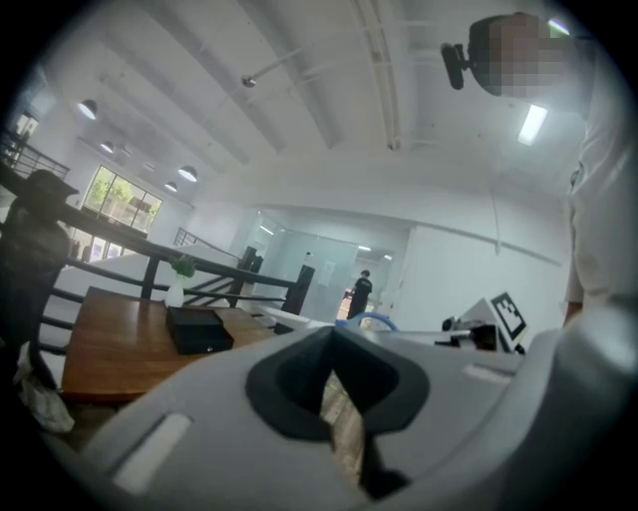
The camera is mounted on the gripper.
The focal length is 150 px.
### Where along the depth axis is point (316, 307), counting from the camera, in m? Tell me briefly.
Roughly 3.85 meters from the viewpoint.

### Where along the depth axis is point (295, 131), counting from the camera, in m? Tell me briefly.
Roughly 2.66 meters from the viewpoint.

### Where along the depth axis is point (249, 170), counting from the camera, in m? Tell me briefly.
Roughly 3.55 meters from the viewpoint.

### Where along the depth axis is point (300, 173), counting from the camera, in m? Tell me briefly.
Roughly 2.68 meters from the viewpoint.

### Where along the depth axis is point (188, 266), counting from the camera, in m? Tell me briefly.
Roughly 0.64 meters from the viewpoint.

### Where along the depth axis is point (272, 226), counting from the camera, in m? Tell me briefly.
Roughly 4.64 meters from the viewpoint.

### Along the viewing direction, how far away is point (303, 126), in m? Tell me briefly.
Somewhere near 2.47 meters.

